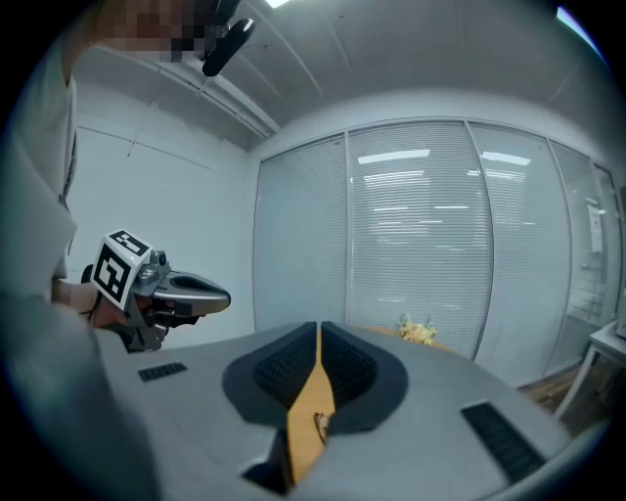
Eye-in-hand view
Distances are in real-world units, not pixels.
the point at column 361, row 262 to the point at column 399, row 276 straight line ... 290 mm
the point at column 338, row 134 depth (from camera) ... 1162 mm
the point at column 338, row 249 range from camera ... 1158 mm
the point at column 194, row 251 camera range ... 1188 mm
distance camera to the point at column 361, row 262 ... 1074 mm
the point at column 442, row 230 depth value ... 816 mm
depth at the point at column 399, row 276 ... 944 mm
